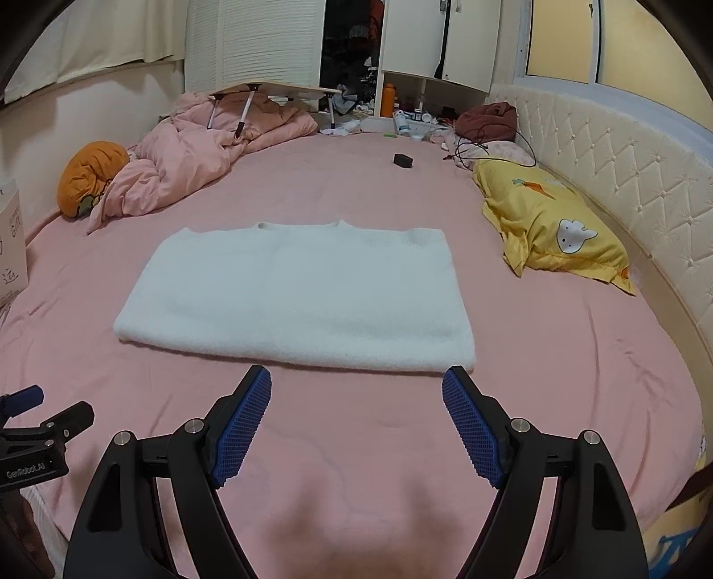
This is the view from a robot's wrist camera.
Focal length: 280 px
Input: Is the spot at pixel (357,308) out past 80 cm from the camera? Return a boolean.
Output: false
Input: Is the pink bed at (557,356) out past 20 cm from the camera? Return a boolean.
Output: true
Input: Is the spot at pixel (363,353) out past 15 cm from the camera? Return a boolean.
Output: true
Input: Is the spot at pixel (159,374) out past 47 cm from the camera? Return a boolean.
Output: false
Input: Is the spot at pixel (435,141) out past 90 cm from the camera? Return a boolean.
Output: true
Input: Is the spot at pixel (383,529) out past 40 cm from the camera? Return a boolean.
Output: false
